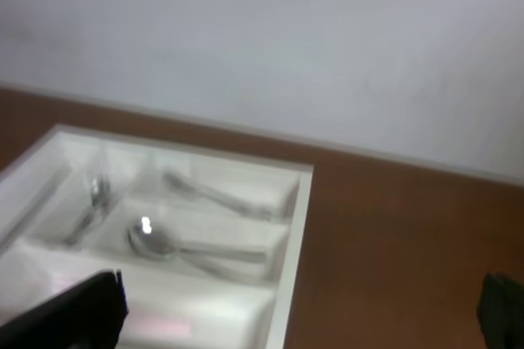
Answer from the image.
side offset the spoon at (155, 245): 19.1 cm to the left
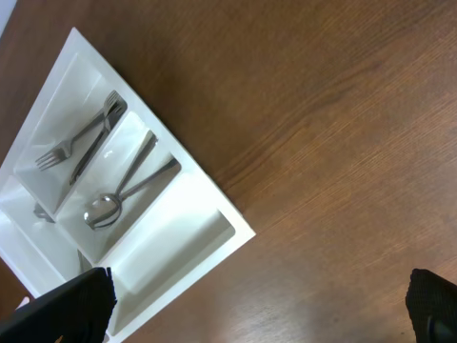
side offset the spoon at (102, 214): 23.9 cm to the left
